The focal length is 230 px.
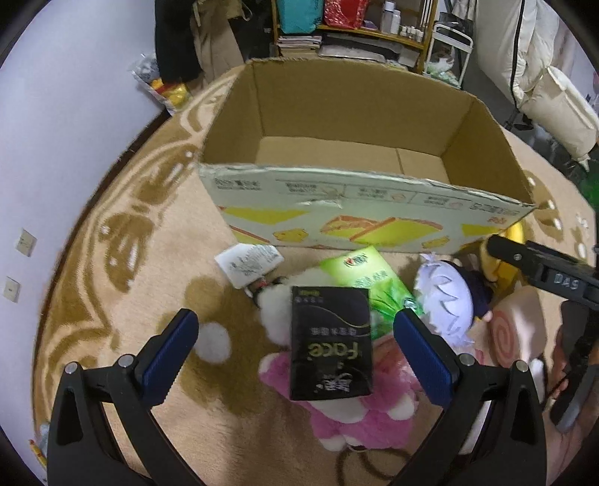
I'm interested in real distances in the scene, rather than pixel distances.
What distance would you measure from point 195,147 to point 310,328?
27.6cm

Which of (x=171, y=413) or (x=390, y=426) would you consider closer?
(x=390, y=426)

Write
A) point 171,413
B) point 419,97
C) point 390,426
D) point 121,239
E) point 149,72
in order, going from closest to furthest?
point 390,426 → point 171,413 → point 419,97 → point 121,239 → point 149,72

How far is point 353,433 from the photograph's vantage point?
0.372ft

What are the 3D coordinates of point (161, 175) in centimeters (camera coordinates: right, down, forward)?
(-17.7, -9.1, 25.8)

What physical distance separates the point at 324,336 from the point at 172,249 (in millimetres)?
176

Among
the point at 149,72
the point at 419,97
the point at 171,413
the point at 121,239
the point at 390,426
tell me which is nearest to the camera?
the point at 390,426

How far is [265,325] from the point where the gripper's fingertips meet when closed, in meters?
0.033

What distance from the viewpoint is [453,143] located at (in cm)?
21.6

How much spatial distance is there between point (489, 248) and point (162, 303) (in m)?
0.294

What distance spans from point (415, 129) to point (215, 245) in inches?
10.10

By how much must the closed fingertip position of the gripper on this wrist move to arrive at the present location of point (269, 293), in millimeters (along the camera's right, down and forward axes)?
(-17, -2, 18)

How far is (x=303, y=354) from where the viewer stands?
109 millimetres

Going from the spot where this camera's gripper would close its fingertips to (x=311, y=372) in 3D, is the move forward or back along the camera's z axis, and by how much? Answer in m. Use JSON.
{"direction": "back", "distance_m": 0.026}

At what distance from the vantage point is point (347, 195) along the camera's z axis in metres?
0.123

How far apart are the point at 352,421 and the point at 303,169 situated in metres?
0.155

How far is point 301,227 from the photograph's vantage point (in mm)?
168

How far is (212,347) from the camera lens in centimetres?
16.9

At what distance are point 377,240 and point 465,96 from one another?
0.635 ft

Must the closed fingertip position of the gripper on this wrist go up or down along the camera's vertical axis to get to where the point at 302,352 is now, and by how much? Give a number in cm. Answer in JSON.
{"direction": "down", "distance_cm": 2.0}

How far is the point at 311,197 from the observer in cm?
12.9

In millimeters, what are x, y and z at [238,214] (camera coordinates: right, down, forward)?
(-40, -20, 155)

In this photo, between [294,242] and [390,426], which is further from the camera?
[294,242]

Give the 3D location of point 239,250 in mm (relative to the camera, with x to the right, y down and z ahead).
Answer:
(-52, 6, 208)

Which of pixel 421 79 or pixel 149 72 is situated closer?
pixel 421 79

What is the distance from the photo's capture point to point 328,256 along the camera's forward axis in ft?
0.678

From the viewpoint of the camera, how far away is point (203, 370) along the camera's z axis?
15.9 centimetres
